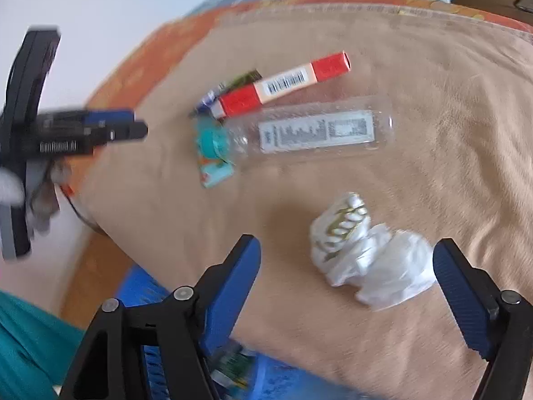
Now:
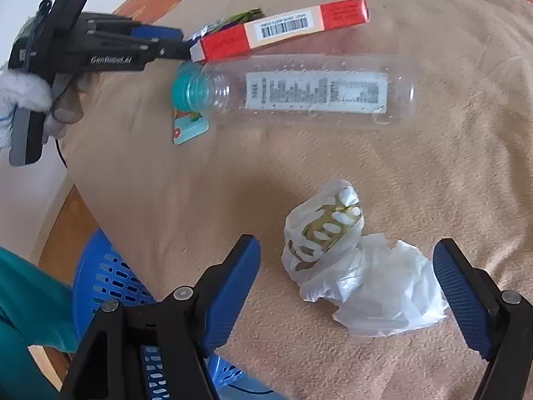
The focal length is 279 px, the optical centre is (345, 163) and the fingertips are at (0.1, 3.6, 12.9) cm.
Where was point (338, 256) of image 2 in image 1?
[354, 244]
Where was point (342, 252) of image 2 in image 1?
[356, 240]
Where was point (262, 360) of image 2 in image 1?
[304, 347]
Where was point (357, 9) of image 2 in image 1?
[340, 61]
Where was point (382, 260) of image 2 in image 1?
[386, 241]
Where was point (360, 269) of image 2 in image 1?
[371, 249]
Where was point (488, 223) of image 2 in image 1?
[467, 210]
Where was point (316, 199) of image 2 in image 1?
[331, 208]
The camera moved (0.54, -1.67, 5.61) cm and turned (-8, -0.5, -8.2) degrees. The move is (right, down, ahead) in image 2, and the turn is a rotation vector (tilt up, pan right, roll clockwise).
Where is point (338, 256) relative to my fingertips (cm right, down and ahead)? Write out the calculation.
In image 1: (354, 244)
Lens distortion: small
Without the rotation = (354, 244) rotated by (8, 0.5, 8.2) degrees = (348, 204)
Parallax in y = 204 - 256 = -52 px
Pixels from centre = 204 - 163 = 41 px
Depth = (focal length * move down - pixels from centre * move ahead) / parallax = (279 * (-1.67) - 41 * 5.61) / (-52) = (-465.93 - 230.01) / (-52) = -695.94 / (-52) = 13.4 cm
Right of the camera: about -0.3 cm
Down from the camera: about 4.7 cm
Offset = (right, down, depth) - fingertips = (-0.3, 4.7, 13.4) - (0.1, 3.6, 12.9) = (-0.4, 1.1, 0.5) cm
If I closed now, would that point be between the fingertips? maybe
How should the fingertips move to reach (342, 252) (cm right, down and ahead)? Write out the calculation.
In image 1: (356, 240)
Lens distortion: small
Without the rotation = (356, 240) rotated by (8, 0.5, 8.2) degrees = (350, 200)
Parallax in y = 200 - 252 = -52 px
Pixels from centre = 200 - 163 = 37 px
Depth = (focal length * move down - pixels from centre * move ahead) / parallax = (279 * (-1.67) - 37 * 5.61) / (-52) = (-465.93 - 207.57) / (-52) = -673.5 / (-52) = 13.0 cm
Right of the camera: about -0.1 cm
Down from the camera: about 4.3 cm
Offset = (right, down, depth) - fingertips = (-0.1, 4.3, 13.0) - (0.1, 3.6, 12.9) = (-0.2, 0.7, 0.1) cm
If I closed now, would that point be between the fingertips? yes
